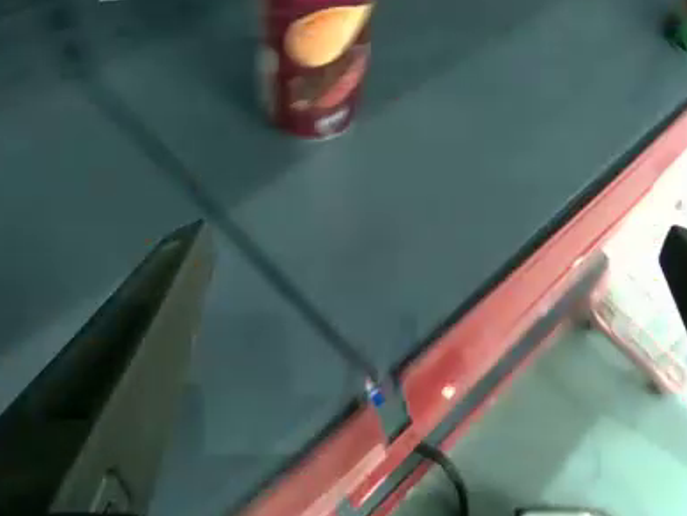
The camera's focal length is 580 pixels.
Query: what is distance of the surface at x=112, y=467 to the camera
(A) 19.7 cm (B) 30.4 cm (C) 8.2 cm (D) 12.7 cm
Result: (C) 8.2 cm
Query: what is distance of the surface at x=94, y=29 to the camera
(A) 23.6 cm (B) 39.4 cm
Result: (B) 39.4 cm
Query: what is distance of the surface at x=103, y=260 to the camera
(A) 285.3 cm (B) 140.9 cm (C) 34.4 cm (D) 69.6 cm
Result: (C) 34.4 cm
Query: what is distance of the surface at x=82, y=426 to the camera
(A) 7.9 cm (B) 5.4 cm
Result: (A) 7.9 cm
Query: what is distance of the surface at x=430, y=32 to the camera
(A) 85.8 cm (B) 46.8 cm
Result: (B) 46.8 cm
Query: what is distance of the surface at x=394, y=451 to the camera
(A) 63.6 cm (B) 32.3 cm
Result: (B) 32.3 cm
